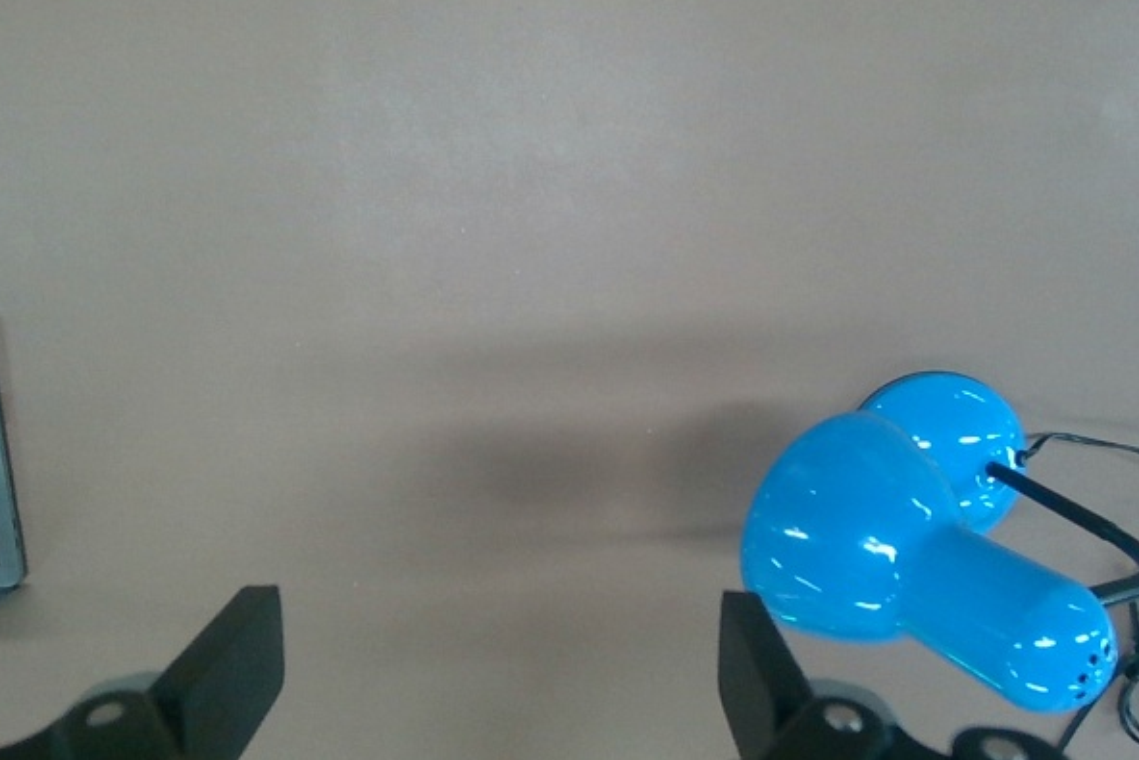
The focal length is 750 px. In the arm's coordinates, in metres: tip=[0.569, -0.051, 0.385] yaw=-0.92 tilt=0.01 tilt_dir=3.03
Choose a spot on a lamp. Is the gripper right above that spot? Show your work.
Lamp: at (864, 543)
Going straight down, the gripper lands at: (542, 352)
Gap right in the picture ≈ 0.143 m
Gap up in the picture ≈ -0.053 m
Picture right, in the arm's axes = (cos(yaw), sin(yaw)) = (cos(-0.92), sin(-0.92)) = (0.606, -0.796)
Picture up, in the arm's axes = (-sin(yaw), cos(yaw)) = (0.796, 0.606)
Move = gap right × picture right + gap up × picture up = 0.143 × (0.606, -0.796) + (-0.053) × (0.796, 0.606) = (0.044, -0.146) m
Target = tip + move = (0.569, -0.051) + (0.044, -0.146) = (0.613, -0.197) m
Length of the move = √(0.044² + (-0.146)²) = 0.152 m
Lined up (within 0.02 m)? 0.152 ≥ 0.02, so no
